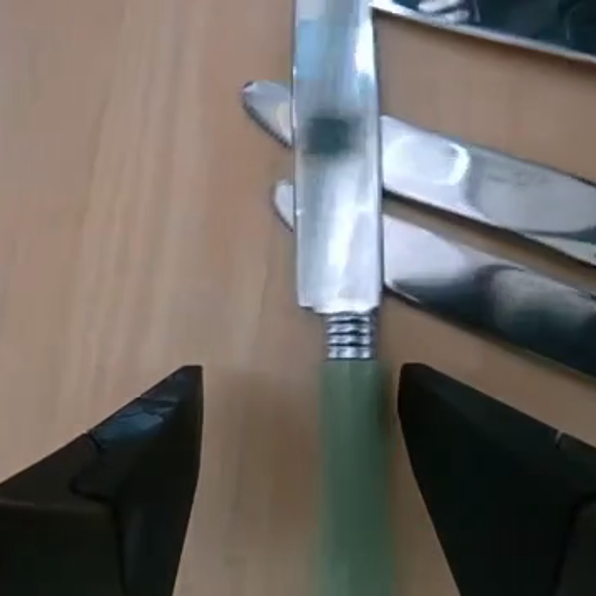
Query: L/R offset to the green-handled knife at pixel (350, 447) from the tips (cm)? Return JSON. Use signs: + is right.
Result: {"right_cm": 1.0}
